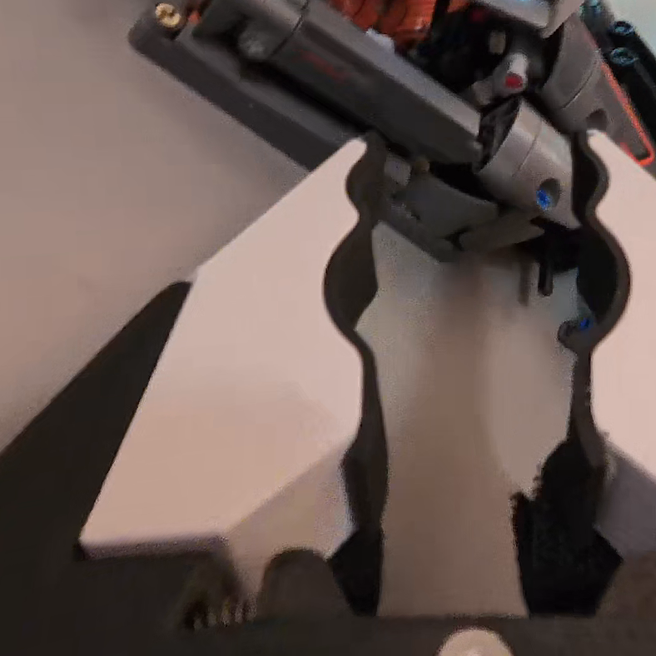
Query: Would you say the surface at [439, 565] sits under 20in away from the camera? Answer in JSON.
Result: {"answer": true}
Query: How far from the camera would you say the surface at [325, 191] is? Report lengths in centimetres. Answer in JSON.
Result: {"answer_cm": 11.2}
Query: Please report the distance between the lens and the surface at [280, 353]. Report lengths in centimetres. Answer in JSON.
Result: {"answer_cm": 8.6}
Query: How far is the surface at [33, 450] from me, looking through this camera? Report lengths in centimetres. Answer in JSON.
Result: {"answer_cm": 8.2}
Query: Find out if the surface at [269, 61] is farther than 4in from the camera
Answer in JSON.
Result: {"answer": true}
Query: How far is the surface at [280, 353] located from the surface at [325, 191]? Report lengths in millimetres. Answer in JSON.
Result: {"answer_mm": 36}
